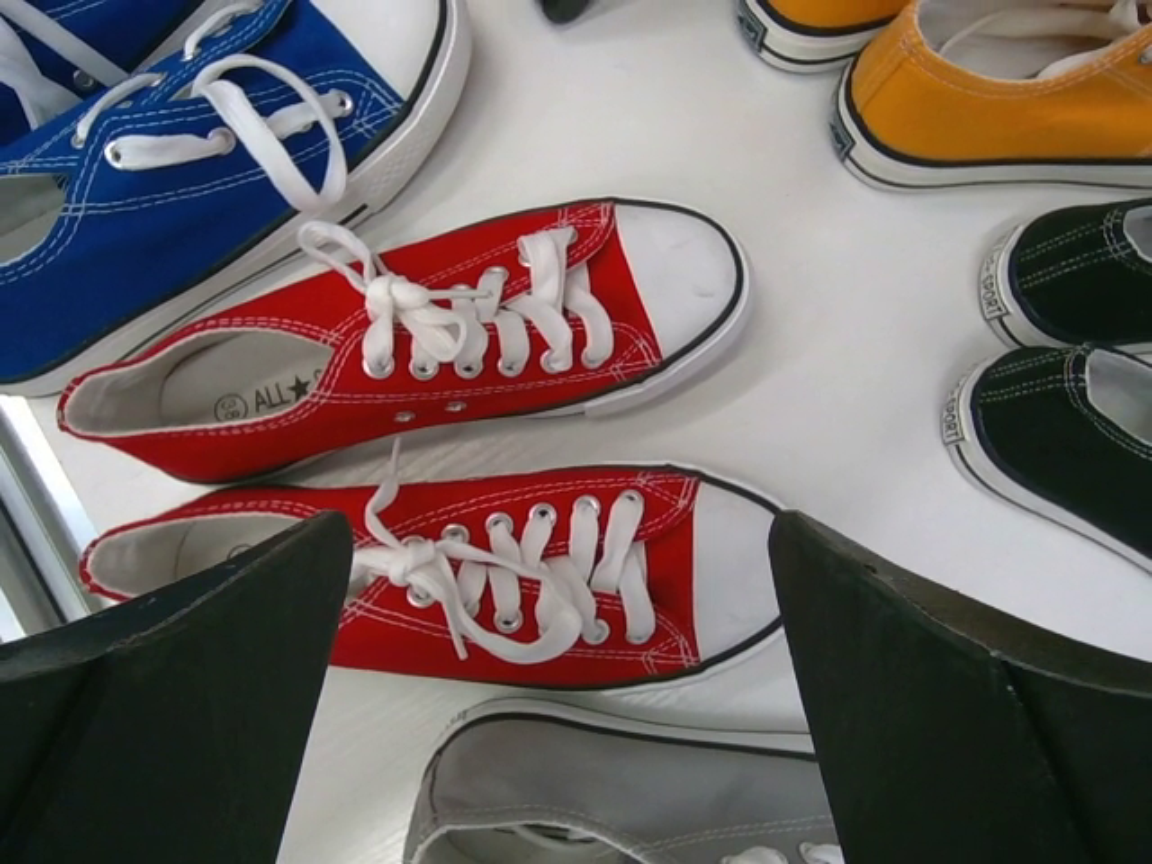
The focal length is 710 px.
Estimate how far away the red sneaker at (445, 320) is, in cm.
24.6
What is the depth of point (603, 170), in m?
0.32
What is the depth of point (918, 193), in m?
0.33
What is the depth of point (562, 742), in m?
0.26
